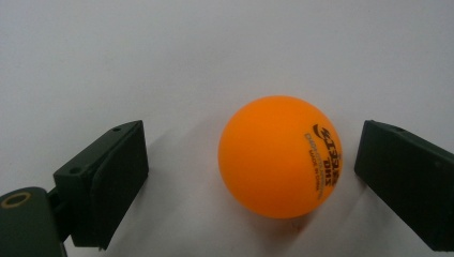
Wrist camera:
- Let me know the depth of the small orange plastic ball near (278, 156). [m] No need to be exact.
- About 0.06m from the camera.
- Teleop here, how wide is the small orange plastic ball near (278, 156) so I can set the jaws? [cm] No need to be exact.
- Something like 4cm.
